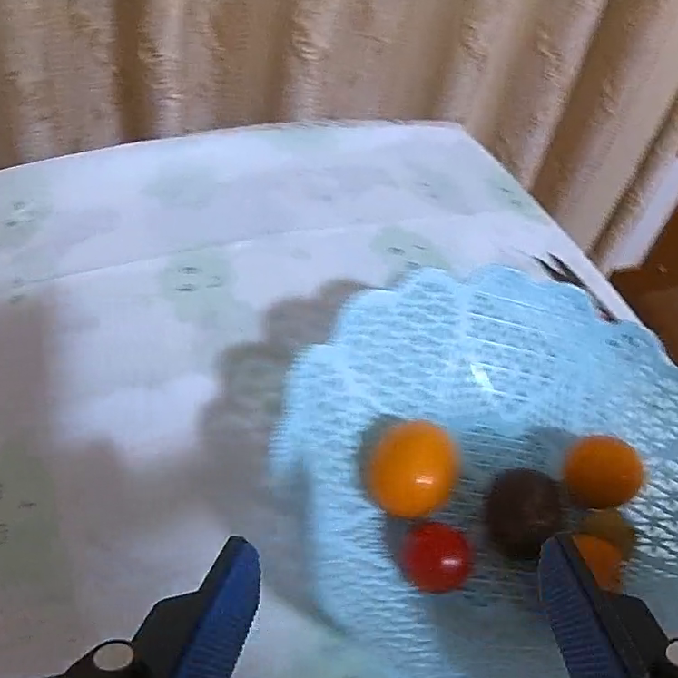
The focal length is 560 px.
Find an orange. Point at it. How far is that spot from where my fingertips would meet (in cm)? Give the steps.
Where the fingertips would meet: at (398, 548), depth ≈ 13.1 cm
Orange: at (412, 472), depth ≈ 22.1 cm
Ahead = object depth − fingertip depth = 22.1 − 13.1 = 9.0 cm
Right of the fingertips ≈ 0.5 cm
Down from the fingertips ≈ -0.7 cm
Total distance = √(ahead² + right² + down²) = √(9.0² + 0.5² + (-0.7)²) = 9.0 cm
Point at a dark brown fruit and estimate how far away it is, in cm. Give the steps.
Location: (523, 500)
Edge pixels: (524, 468), (524, 558)
Span in pixels = 558 − 468 = 90 px
Physical span ≈ 3.9 cm
Distance from the camera = focal length × physical span ÷ span in pixels = 560 × 3.9 ÷ 90 = 24.3 cm
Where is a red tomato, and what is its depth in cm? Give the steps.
Location: (432, 554)
Edge pixels: (401, 557), (472, 557)
Span in pixels = 472 − 401 = 71 px
Physical span ≈ 2.8 cm
Distance from the camera = focal length × physical span ÷ span in pixels = 560 × 2.8 ÷ 71 = 22.1 cm
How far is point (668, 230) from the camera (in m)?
1.400
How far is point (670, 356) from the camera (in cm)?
152.3
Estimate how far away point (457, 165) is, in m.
0.432
